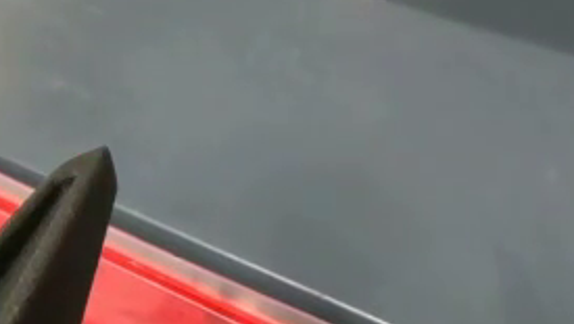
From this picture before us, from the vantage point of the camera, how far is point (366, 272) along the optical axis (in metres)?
0.200

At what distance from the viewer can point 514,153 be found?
0.744 ft

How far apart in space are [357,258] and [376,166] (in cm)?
3.6

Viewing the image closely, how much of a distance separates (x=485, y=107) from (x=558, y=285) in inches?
2.86

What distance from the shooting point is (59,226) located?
10.3 centimetres

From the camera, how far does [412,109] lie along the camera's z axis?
24.2 cm

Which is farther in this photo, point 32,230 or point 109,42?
point 109,42

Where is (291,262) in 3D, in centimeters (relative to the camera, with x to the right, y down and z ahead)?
(0.1, 3.0, 20.4)

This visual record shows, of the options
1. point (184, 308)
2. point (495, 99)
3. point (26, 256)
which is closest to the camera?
point (26, 256)

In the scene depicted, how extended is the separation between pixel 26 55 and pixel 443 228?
16.8cm

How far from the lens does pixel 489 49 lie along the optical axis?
0.259 m

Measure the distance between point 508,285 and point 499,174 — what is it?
4.1 centimetres

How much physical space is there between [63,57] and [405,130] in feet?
0.429

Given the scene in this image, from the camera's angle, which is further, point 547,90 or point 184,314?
point 547,90

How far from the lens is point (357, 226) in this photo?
0.211m

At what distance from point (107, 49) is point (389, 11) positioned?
4.37 inches

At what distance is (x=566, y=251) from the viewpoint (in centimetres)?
20.2

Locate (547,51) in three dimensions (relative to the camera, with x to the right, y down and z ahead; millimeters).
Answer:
(100, -42, 257)

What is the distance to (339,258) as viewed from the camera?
0.204 m

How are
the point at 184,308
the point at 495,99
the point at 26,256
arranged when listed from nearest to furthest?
the point at 26,256 < the point at 184,308 < the point at 495,99

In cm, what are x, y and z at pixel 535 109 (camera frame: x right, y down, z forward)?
(8.8, -1.9, 23.9)

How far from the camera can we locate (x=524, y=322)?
18.8 cm

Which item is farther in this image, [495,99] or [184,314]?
[495,99]
